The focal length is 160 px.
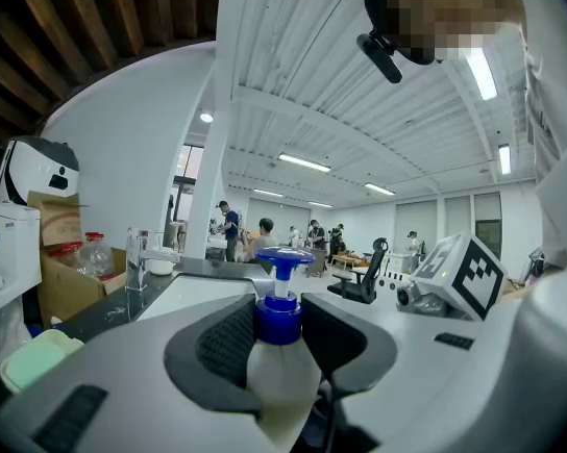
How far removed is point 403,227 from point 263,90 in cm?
499.9

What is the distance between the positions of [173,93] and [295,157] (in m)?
2.377

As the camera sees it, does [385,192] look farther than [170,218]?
Yes

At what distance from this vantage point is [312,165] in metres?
3.086

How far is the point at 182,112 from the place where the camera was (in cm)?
93.8

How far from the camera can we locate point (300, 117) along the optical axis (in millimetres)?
1937

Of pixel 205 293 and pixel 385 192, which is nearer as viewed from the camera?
pixel 205 293

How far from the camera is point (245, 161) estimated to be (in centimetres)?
387.7

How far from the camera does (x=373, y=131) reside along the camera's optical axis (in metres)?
2.214

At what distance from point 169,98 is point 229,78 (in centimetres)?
79.4

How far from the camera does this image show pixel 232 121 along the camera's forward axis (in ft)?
7.954

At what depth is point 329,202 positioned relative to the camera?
476.9 cm

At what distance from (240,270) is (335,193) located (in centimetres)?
443.6

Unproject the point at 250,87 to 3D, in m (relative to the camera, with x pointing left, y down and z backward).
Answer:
(0.428, -1.870, -1.664)

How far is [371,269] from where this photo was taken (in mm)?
1758

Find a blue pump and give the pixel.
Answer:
(280,296)

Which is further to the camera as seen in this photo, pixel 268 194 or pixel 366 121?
pixel 268 194

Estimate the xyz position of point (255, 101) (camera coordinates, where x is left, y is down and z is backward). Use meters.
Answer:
(0.352, -1.647, -1.709)
